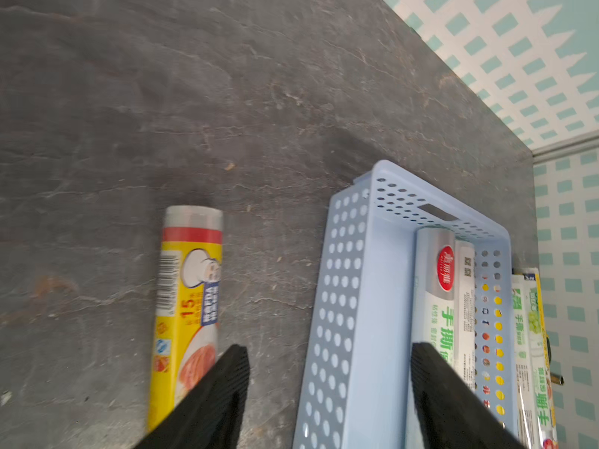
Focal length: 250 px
Relative to the hand, does the light blue basket at (361, 415) fall on the left or right? Answer in a sentence. Aligning the TCP with the light blue basket at (361, 415) requires a shift to the right.
The light blue basket at (361, 415): how far in front of the fingers, along the direction the hand points in millimetres? Answer in a sentence. The approach-axis offset between the TCP and the light blue basket at (361, 415) is 89 mm.
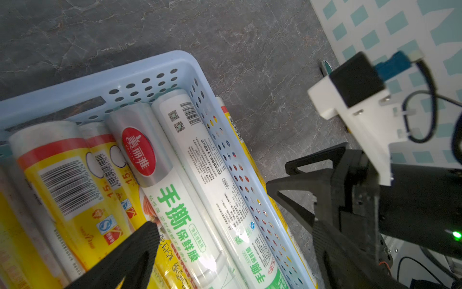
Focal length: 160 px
Relative to the hand, does the light blue basket at (137, 81) fall on the left or right? Answer in a sentence. Aligning the TCP with the light blue basket at (137, 81) requires a shift to the left.
The light blue basket at (137, 81): how far in front of the fingers, along the direction the hand points in millimetres? Answer in a sentence. The approach-axis offset between the TCP and the light blue basket at (137, 81) is 98 mm.
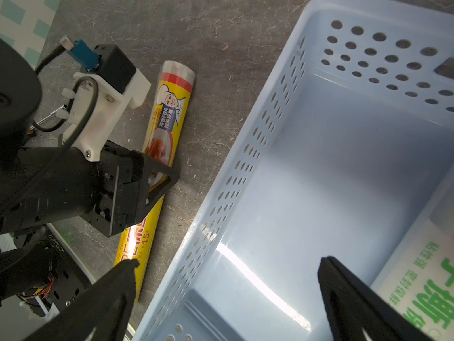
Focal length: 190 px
Relative to the hand, does the blue basket at (359, 126) fall on the left or right? Answer in a sentence. Aligning the TCP with the blue basket at (359, 126) requires a shift to the right.
The blue basket at (359, 126): how far in front of the fingers, along the direction the hand points in millimetres? Answer in a sentence. The approach-axis offset between the TCP and the blue basket at (359, 126) is 129 mm.
